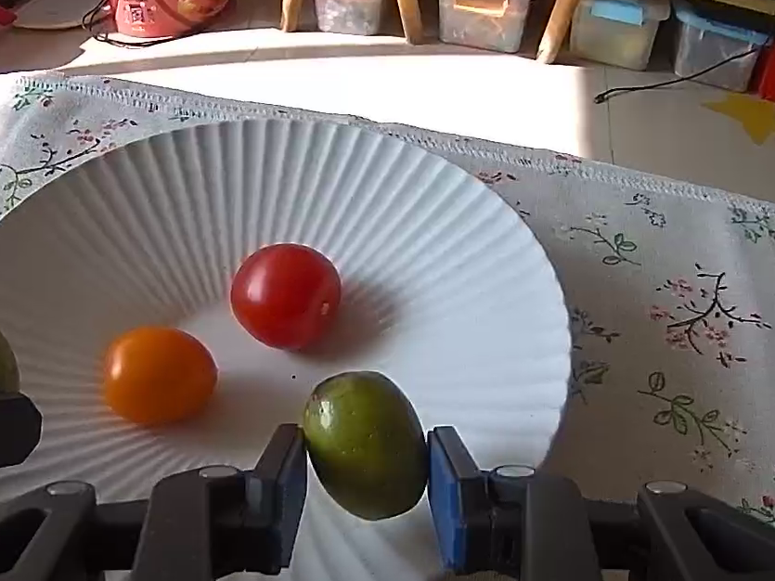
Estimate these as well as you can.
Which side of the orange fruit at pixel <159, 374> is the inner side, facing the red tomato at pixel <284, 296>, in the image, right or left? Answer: Right.
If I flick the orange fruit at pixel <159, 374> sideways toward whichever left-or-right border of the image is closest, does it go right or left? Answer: Left.
